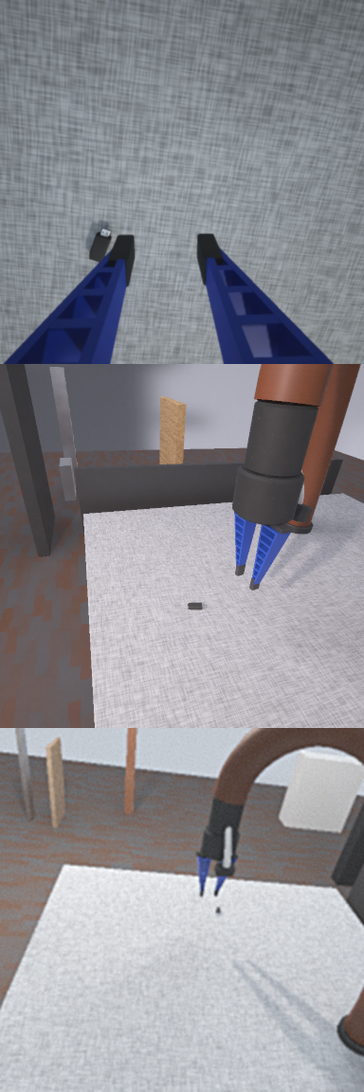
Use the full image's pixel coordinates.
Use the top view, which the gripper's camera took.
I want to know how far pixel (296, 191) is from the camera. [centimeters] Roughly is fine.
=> 21 centimeters.
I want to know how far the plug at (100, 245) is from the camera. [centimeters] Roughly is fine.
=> 20 centimeters.
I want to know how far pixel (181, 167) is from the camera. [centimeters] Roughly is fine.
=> 20 centimeters.
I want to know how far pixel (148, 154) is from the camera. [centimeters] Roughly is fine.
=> 19 centimeters.
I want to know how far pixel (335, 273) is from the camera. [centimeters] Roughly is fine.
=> 24 centimeters.
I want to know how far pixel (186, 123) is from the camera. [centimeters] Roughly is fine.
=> 19 centimeters.
